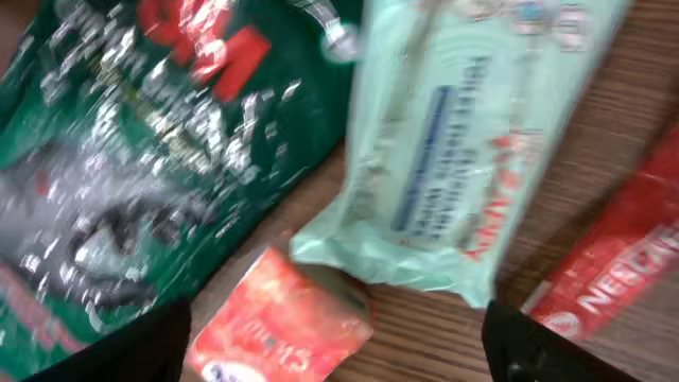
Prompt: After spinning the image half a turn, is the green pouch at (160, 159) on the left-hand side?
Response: no

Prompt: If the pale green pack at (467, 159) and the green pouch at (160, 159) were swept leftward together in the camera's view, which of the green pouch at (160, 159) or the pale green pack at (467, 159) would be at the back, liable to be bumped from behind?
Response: the pale green pack

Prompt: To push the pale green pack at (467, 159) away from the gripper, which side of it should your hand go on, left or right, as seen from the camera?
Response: left

